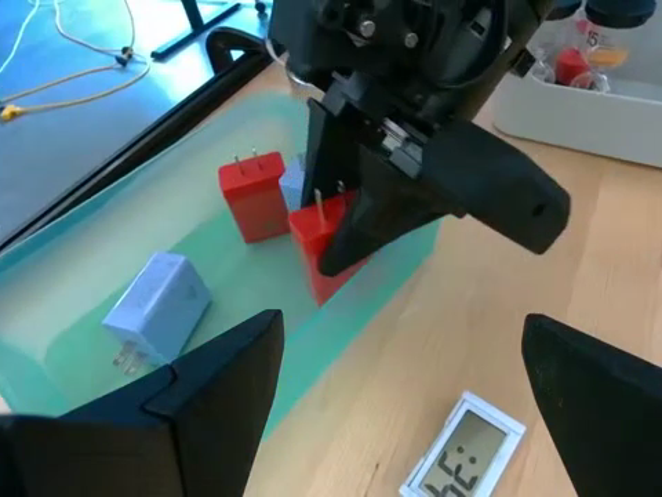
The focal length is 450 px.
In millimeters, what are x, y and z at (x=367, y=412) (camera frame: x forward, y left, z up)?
(248, -21, -91)

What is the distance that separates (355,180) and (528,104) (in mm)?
201

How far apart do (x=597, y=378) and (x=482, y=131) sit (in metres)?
0.112

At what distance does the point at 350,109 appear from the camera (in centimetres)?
22.9

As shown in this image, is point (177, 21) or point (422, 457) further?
point (177, 21)

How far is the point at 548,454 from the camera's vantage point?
0.715ft

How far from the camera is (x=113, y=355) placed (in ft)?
0.984

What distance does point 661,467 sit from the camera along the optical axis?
5.9 centimetres

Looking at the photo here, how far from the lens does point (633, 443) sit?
6.5 cm

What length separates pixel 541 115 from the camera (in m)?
0.360

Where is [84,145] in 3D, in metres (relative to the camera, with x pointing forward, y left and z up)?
(2.129, 1.133, 0.474)

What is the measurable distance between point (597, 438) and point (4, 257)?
31.5 centimetres

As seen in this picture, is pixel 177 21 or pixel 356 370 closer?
pixel 356 370

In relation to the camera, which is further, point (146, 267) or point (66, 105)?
point (66, 105)

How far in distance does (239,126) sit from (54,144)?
221.3 centimetres

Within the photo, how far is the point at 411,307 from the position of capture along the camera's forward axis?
0.289 meters

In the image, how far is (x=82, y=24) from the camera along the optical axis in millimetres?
3151
